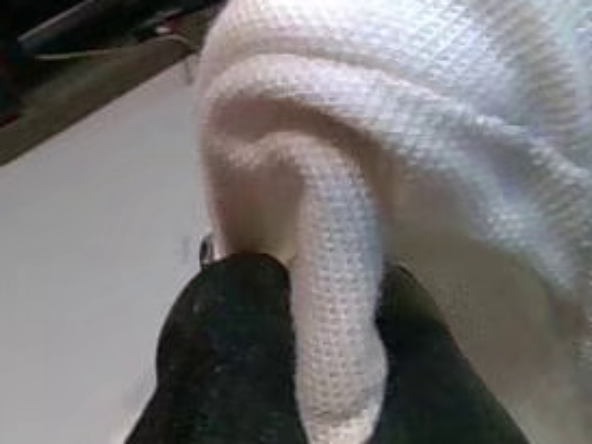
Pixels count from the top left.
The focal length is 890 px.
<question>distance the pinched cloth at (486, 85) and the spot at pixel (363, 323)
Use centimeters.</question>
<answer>2.2</answer>
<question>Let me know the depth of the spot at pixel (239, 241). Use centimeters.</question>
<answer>8.0</answer>
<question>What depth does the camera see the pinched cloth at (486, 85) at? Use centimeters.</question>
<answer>7.2</answer>
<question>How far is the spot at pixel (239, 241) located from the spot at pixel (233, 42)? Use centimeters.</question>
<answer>1.8</answer>
